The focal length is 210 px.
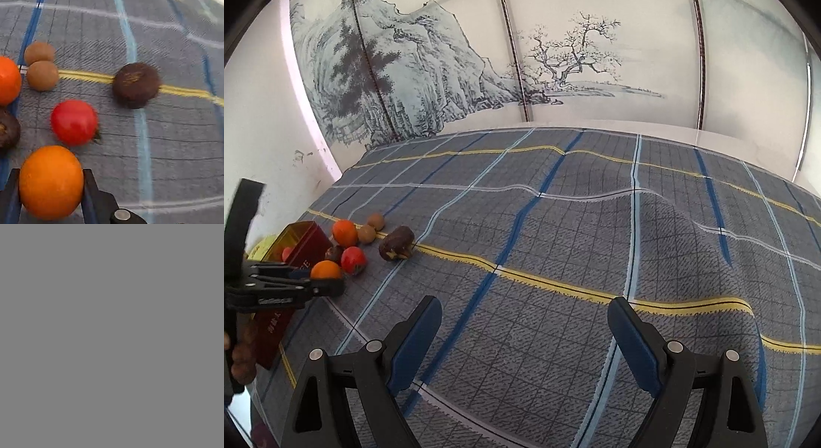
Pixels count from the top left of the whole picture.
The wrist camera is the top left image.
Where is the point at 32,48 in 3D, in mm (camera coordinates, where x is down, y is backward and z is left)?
(-53, -159, 63)

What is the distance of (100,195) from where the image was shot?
94 mm

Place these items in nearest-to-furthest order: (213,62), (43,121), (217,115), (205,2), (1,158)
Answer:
(1,158) < (43,121) < (217,115) < (213,62) < (205,2)

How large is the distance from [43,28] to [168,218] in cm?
21.1

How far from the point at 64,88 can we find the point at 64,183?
95 millimetres

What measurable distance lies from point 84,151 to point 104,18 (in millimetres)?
165

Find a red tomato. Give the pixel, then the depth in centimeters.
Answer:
(74, 122), 13.1 centimeters

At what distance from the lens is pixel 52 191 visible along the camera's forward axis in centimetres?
9.1

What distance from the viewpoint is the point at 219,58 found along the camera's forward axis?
27.3 centimetres

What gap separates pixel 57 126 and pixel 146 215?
9.1 cm

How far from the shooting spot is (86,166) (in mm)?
143

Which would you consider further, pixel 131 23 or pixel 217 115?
pixel 131 23

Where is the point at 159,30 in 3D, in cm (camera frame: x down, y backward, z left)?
(-10.4, -25.6, -6.7)

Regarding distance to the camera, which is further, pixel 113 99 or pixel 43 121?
pixel 113 99

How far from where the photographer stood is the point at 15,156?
13.1cm

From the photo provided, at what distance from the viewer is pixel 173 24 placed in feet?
0.904

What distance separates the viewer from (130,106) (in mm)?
174

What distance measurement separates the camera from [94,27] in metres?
0.223
